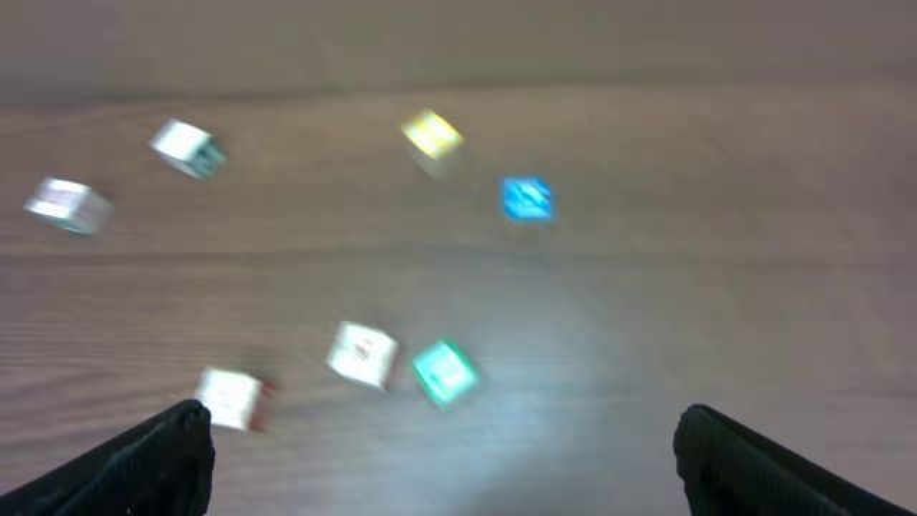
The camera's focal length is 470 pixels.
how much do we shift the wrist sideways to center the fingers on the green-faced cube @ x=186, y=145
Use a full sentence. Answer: In the left-right direction, the green-faced cube @ x=186, y=145 is displaced from the claw by 21 cm left.
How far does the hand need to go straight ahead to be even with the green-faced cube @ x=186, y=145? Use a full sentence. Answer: The axial distance from the jaws to the green-faced cube @ x=186, y=145 is 30 cm.
